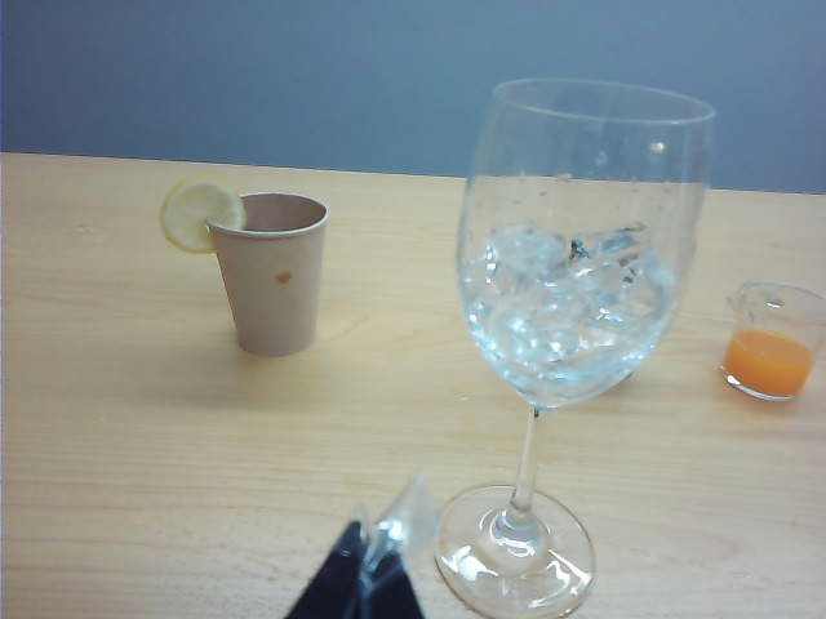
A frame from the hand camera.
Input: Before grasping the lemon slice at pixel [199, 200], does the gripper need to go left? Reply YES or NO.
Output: YES
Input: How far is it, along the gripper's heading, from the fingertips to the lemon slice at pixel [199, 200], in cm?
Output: 27 cm
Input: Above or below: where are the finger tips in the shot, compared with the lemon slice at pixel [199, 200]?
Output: below
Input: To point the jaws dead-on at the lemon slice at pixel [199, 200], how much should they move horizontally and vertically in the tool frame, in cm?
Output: left 13 cm, down 3 cm
